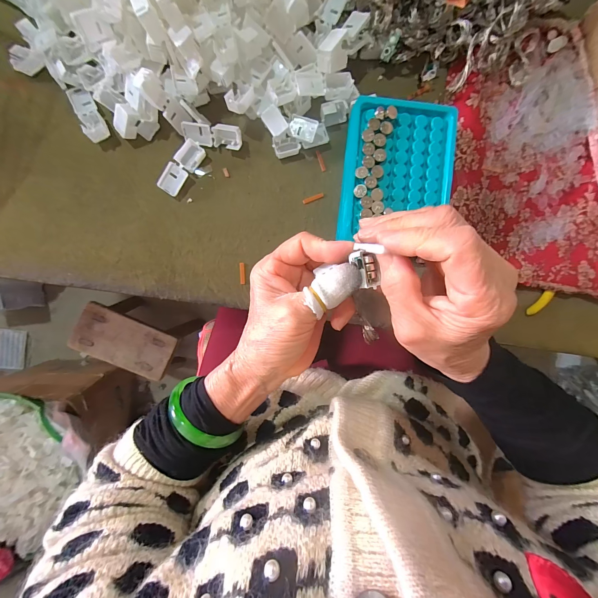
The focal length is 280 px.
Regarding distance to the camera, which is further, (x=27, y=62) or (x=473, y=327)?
(x=27, y=62)

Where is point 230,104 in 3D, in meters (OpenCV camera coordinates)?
(-0.061, -0.174, 0.250)

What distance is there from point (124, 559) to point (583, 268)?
47.6 cm

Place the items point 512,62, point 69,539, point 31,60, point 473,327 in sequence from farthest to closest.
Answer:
1. point 512,62
2. point 31,60
3. point 69,539
4. point 473,327

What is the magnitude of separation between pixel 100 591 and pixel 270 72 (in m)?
0.407

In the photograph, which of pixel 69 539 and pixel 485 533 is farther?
pixel 69 539

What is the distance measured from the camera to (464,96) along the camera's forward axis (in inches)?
11.32

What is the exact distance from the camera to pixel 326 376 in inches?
12.58

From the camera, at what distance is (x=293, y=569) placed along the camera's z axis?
13.9cm

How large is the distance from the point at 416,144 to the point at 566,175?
178mm

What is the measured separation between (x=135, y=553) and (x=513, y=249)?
0.419 meters

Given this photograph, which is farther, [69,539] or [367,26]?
[367,26]

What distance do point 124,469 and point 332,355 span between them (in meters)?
0.264

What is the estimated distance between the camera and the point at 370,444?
219mm

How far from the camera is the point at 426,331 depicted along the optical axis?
0.555 feet

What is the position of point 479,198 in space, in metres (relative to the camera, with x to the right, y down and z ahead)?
(0.187, -0.105, 0.292)

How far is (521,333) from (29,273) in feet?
1.675

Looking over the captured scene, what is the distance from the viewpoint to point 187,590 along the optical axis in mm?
152

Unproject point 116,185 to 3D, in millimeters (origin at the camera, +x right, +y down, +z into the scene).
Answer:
(-178, -111, 274)

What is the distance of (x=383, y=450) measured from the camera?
0.218 metres

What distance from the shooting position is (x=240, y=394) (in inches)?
8.98

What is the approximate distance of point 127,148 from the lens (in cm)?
27.5

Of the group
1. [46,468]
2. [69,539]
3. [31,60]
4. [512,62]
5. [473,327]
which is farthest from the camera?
[46,468]
